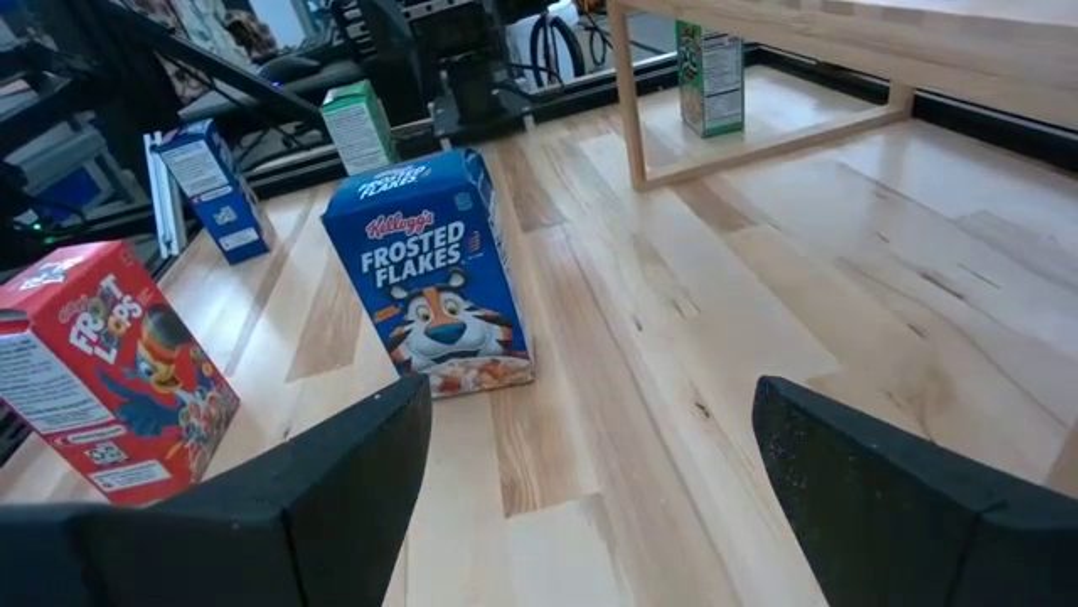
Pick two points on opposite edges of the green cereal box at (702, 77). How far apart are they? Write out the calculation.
Real span ≈ 6.2 cm
Endpoints: (680, 79), (744, 75)
Span in pixels = sqrt((744 - 680)^2 + (79 - 75)^2) = 64 px
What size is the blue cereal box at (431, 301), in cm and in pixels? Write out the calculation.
Real span ≈ 12.6 cm
Endpoints: (397, 164), (455, 393)
Span in pixels = sqrt((455 - 397)^2 + (393 - 164)^2) = 236 px
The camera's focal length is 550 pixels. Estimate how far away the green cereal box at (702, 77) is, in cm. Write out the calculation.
Distance from the camera = focal length * real span / span in pixels = 550 * 6.2 / 64 = 53.3 cm
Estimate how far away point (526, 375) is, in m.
0.305
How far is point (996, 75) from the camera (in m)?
0.120
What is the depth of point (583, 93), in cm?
70.2
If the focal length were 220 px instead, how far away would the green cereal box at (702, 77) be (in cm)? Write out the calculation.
Distance from the camera = focal length * real span / span in pixels = 220 * 6.2 / 64 = 21.3 cm
